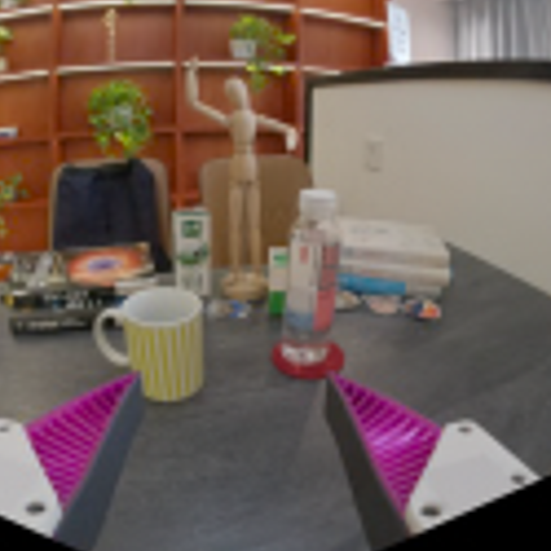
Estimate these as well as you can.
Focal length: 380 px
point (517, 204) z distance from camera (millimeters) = 654
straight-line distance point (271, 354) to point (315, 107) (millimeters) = 1215
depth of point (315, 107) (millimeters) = 1406
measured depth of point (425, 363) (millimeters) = 443
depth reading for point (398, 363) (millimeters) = 446
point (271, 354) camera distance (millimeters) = 461
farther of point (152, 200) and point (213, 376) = point (152, 200)
